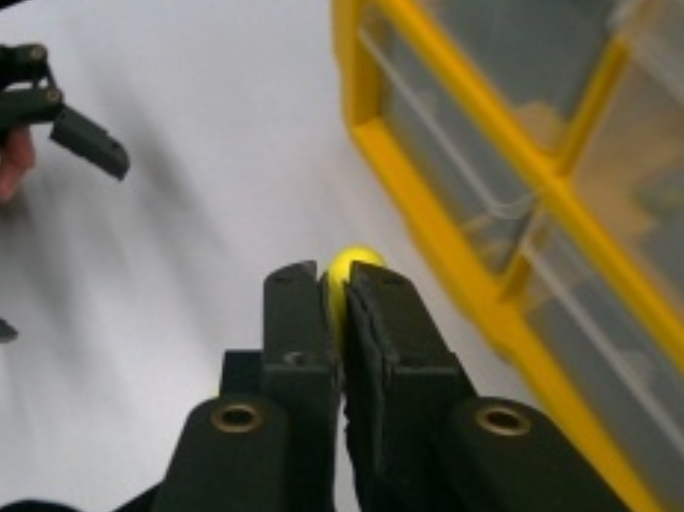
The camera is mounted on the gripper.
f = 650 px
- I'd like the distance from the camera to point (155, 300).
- 33.0 cm
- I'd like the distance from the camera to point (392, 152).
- 34.3 cm
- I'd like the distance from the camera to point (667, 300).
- 19.4 cm
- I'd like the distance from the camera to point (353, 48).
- 30.6 cm
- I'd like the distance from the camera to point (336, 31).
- 31.3 cm
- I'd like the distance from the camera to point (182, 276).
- 33.7 cm
